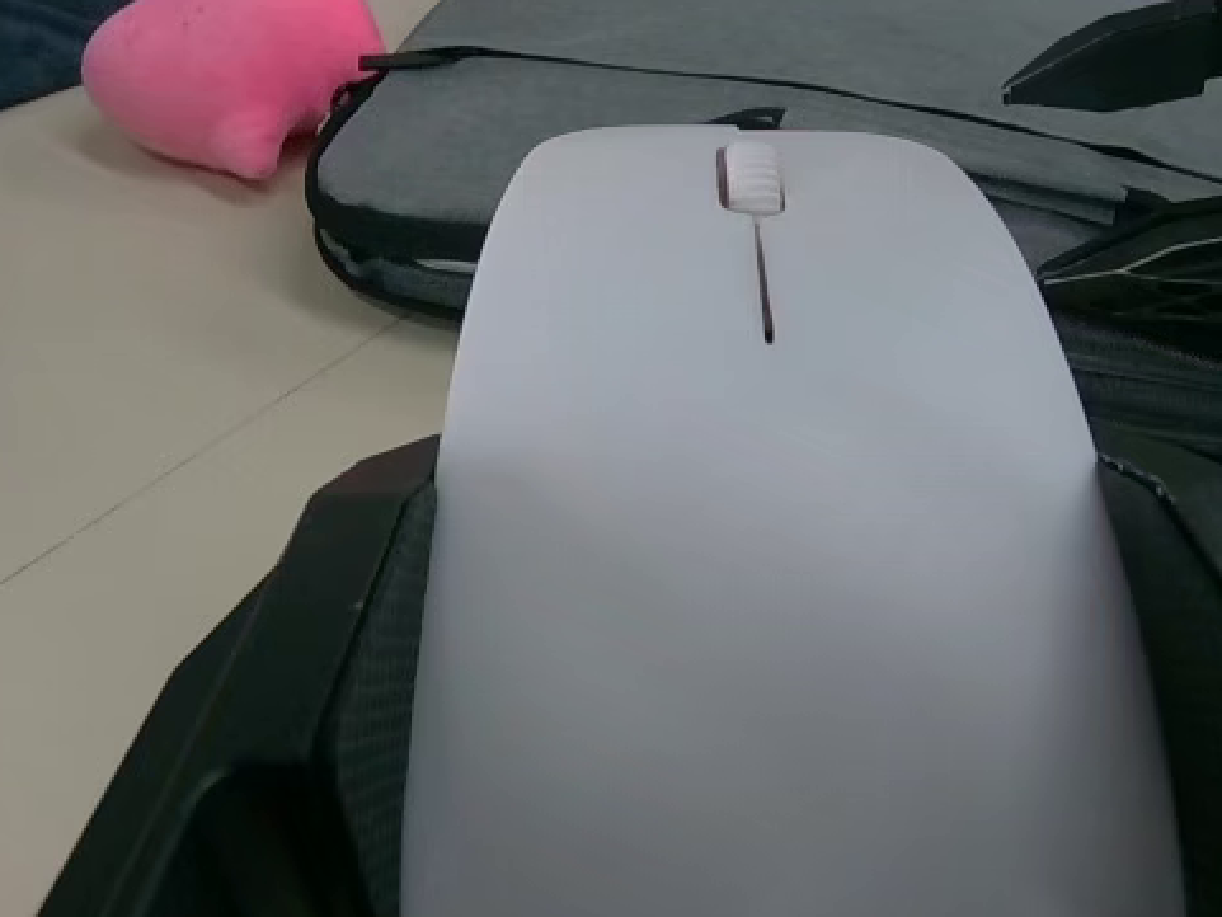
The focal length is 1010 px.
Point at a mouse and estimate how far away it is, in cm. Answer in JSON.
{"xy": [781, 702], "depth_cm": 7.2}
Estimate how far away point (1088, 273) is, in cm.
23.8
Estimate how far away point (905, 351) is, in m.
0.09
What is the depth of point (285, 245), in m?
0.32
